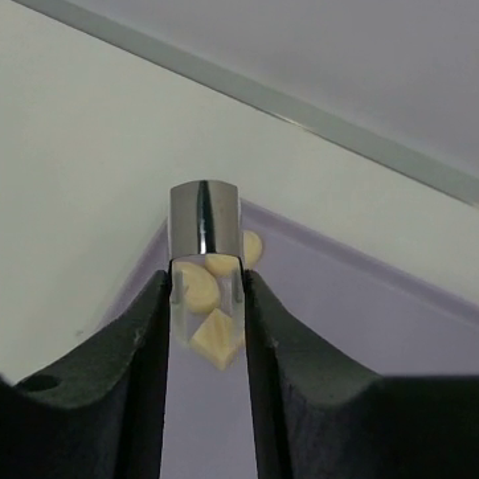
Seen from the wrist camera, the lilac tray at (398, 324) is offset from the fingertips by 12 cm to the right.
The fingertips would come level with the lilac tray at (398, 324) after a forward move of 7 cm.
